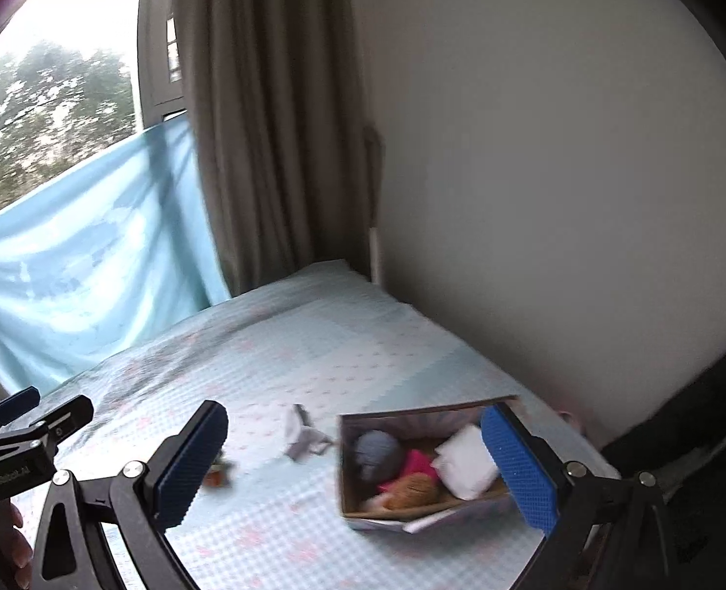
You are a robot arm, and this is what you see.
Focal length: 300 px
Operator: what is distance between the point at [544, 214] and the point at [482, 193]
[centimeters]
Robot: 16.6 centimeters
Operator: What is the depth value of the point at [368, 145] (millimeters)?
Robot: 887 millimeters
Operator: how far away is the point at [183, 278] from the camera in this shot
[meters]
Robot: 0.950 meters
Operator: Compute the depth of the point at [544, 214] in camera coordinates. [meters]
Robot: 0.535 meters
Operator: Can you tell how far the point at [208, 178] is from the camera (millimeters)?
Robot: 724 millimeters
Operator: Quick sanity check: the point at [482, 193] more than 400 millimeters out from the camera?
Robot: yes
